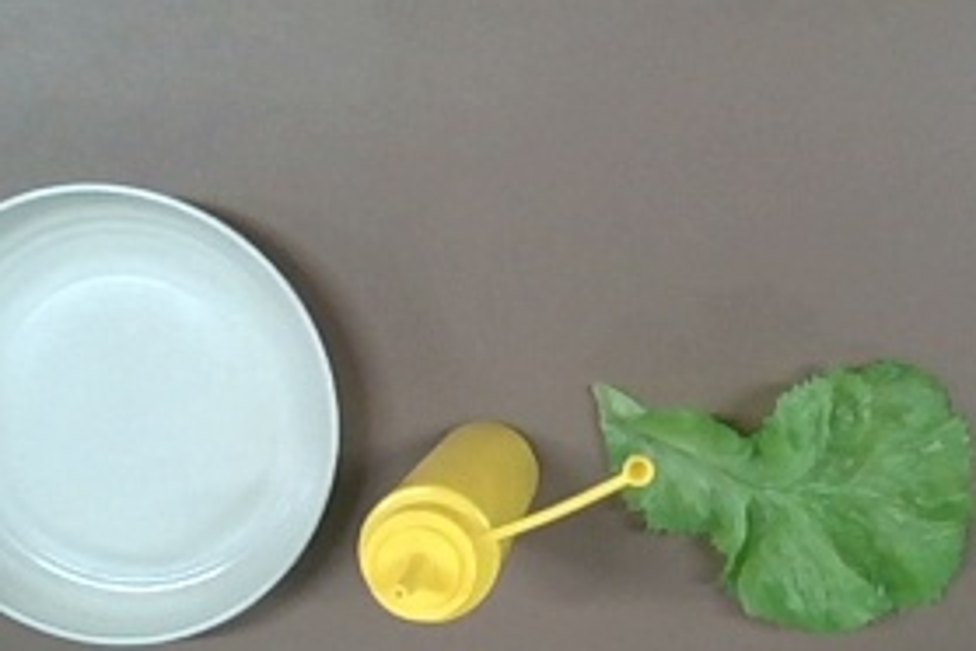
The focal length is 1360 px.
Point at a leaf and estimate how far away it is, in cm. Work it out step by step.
Location: (834, 509)
Edges: (645, 515), (969, 487)
Size in pixels = √((969 − 645)² + (515 − 487)²) = 325 px
Actual size ≈ 13.9 cm
Depth = focal length × actual size / size in pixels = 1360 × 13.9 / 325 = 58.2 cm
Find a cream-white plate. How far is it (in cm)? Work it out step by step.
Location: (103, 386)
Edges: (108, 187), (108, 642)
Size in pixels = 642 − 187 = 455 px
Actual size ≈ 19.5 cm
Depth = focal length × actual size / size in pixels = 1360 × 19.5 / 455 = 58.3 cm
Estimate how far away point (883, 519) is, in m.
0.574
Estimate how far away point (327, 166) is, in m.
0.573
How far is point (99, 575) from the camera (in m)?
0.595
